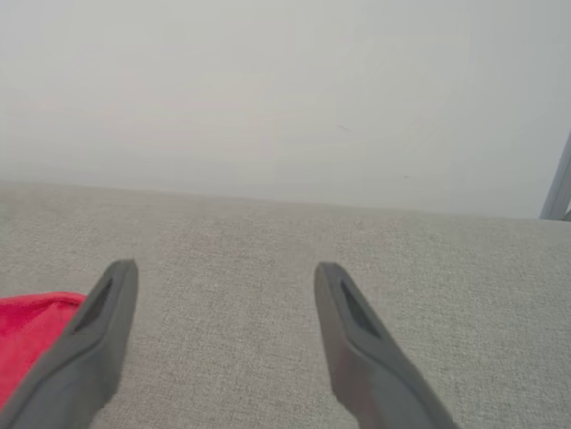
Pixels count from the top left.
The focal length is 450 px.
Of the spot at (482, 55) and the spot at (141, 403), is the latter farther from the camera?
No.
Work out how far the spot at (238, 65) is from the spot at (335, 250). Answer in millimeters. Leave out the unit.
283
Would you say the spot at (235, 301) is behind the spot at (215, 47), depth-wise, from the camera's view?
No.
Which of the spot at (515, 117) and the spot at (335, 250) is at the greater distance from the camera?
spot at (515, 117)
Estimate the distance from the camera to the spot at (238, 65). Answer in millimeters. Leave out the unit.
535
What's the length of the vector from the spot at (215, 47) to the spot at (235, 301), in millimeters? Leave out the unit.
338
